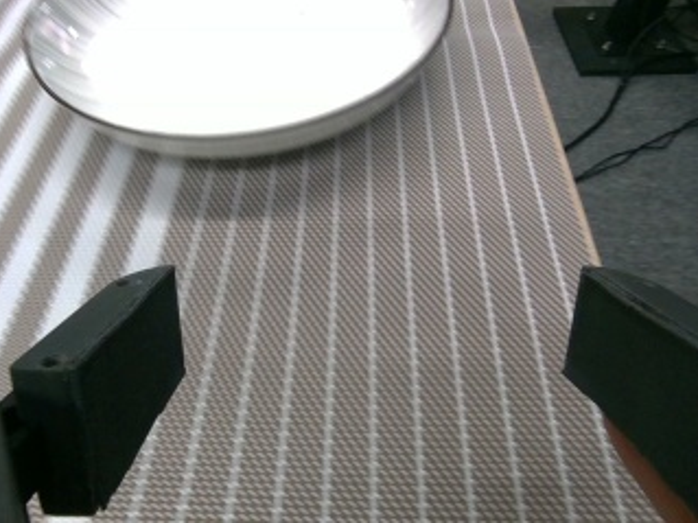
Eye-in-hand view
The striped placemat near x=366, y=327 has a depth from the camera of 15.5 centimetres.
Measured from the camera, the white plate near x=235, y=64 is 22.3 centimetres away.
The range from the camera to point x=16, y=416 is 6.2 centimetres.
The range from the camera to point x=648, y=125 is 114.9 centimetres.
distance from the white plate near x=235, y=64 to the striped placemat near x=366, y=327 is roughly 14.6 centimetres
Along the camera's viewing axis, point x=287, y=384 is 14.5 centimetres out.
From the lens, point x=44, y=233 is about 17.7 centimetres away.
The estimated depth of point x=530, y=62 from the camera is 22.7 centimetres.
